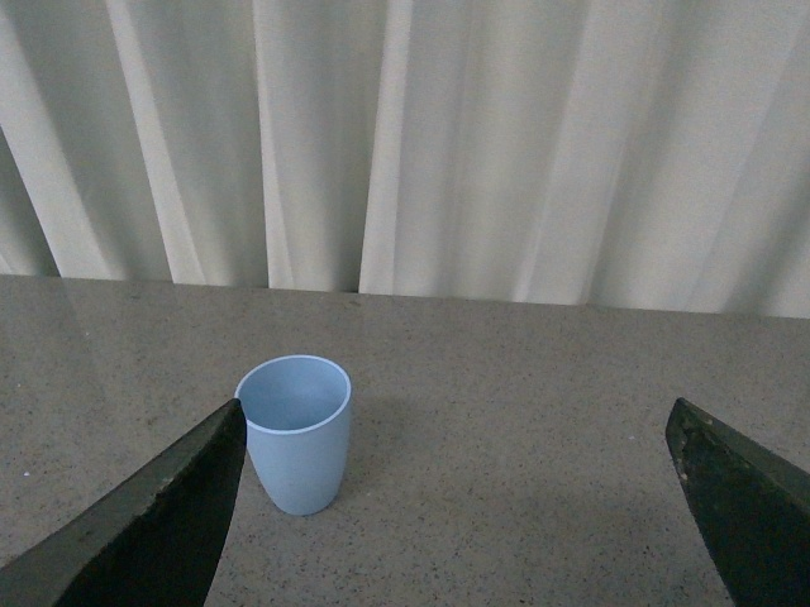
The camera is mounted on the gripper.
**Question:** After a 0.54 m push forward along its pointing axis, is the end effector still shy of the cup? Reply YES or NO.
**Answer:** NO

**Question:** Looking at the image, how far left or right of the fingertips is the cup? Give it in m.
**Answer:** 0.092 m to the left, approximately.

